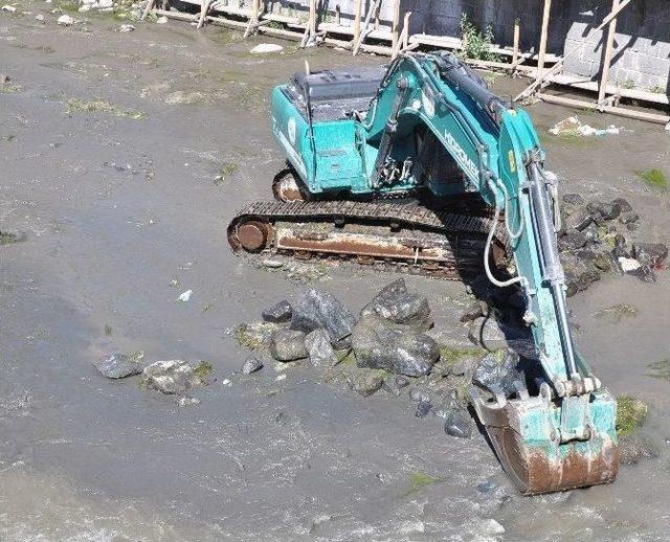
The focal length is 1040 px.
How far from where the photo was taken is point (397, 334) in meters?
10.0

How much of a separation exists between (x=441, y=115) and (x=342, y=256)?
278 centimetres

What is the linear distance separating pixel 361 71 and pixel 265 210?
2.29 meters

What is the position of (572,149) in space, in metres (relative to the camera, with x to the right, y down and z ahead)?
(3.68, -1.89, 16.06)

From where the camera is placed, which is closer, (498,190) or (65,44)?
(498,190)

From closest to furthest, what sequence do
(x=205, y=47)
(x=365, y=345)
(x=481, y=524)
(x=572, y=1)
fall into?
(x=481, y=524) < (x=365, y=345) < (x=572, y=1) < (x=205, y=47)

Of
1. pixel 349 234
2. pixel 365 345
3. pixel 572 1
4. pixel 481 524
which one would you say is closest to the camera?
pixel 481 524

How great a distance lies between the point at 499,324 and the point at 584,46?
31.0 feet

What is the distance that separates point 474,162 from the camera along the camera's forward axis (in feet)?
30.3

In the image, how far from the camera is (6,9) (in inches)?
983

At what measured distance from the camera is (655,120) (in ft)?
56.3

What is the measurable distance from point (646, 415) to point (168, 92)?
12057 mm

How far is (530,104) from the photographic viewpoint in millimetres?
18078

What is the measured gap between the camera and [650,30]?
17609 mm

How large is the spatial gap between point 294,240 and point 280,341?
2367mm

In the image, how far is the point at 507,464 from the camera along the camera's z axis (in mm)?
8289

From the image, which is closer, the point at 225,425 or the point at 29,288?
the point at 225,425

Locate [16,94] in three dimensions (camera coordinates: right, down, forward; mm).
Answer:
(-5736, -3174, 18625)

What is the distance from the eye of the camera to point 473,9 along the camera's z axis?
2009cm

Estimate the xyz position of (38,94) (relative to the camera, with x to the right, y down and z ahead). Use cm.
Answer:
(-534, -318, 1864)

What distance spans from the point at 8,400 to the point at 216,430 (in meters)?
2.02

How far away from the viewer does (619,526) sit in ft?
25.8

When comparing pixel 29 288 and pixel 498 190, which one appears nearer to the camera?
pixel 498 190
